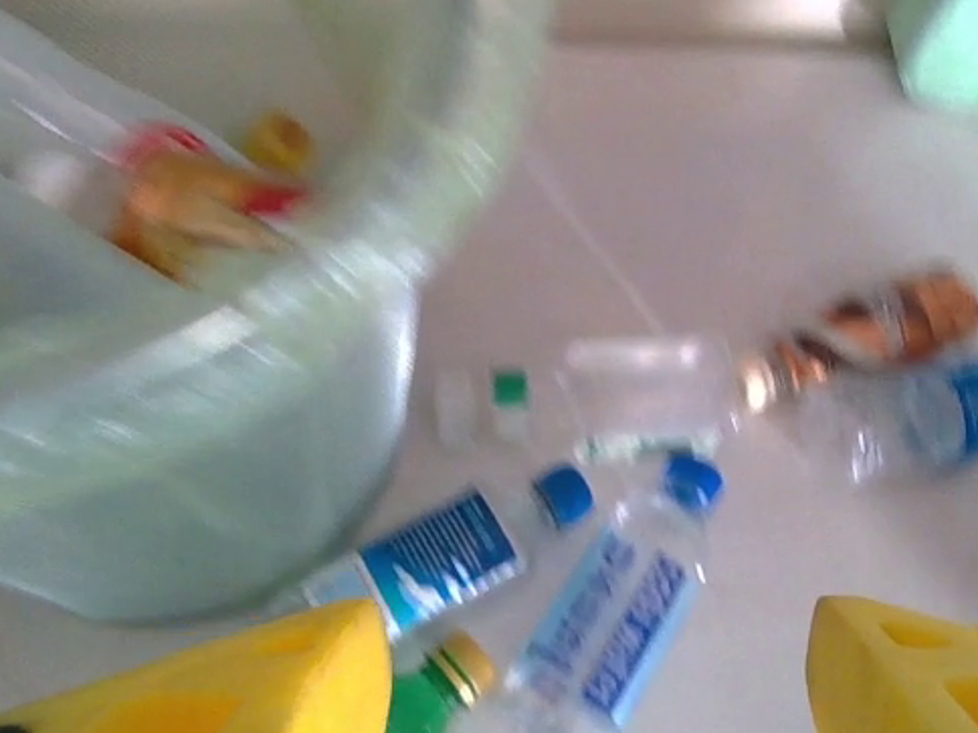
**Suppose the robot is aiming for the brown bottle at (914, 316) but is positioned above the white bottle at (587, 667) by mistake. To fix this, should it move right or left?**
right

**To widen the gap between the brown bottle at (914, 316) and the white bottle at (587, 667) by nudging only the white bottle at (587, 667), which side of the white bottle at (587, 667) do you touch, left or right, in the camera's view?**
right

